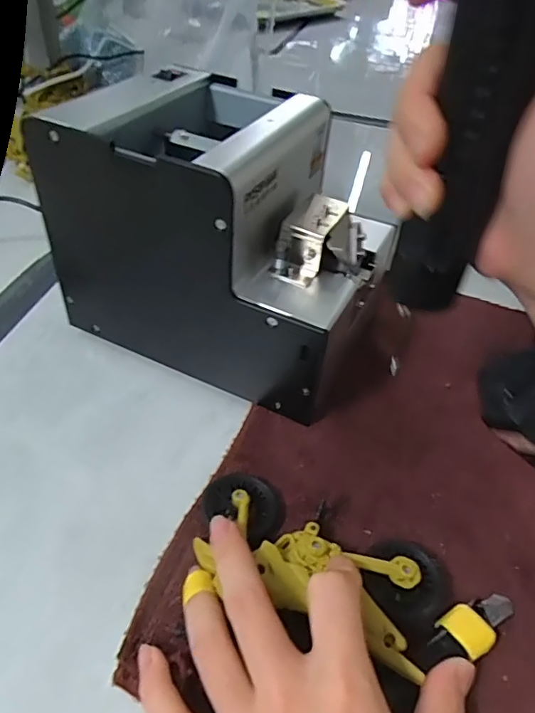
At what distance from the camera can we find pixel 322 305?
277 millimetres

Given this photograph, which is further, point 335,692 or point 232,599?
point 232,599

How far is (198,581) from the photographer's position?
230mm

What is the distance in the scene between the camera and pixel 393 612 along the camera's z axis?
23.1 centimetres

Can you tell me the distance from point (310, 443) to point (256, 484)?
0.044m

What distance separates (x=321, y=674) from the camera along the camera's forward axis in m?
0.179

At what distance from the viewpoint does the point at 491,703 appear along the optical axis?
0.215 meters

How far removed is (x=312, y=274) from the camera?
295 millimetres

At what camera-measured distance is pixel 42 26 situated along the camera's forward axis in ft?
1.941

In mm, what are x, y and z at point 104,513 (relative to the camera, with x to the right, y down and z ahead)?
(-85, 81, 270)

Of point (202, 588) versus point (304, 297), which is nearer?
point (202, 588)

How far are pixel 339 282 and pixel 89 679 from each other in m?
0.225

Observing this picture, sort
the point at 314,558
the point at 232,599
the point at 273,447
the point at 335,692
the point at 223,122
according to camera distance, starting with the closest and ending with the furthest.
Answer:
the point at 335,692, the point at 232,599, the point at 314,558, the point at 273,447, the point at 223,122

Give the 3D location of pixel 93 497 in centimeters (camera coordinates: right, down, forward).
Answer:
(-9.2, 7.4, 27.5)

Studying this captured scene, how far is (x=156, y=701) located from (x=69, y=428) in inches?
6.29

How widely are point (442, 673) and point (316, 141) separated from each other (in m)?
0.279

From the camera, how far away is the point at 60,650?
224 millimetres

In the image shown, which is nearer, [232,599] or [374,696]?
[374,696]

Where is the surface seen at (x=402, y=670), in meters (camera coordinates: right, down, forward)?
(0.054, 0.126, 0.208)

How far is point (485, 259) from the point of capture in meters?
0.219

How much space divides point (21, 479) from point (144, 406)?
7.8 cm

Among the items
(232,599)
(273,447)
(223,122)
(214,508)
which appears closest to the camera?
(232,599)

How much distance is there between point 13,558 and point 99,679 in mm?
73
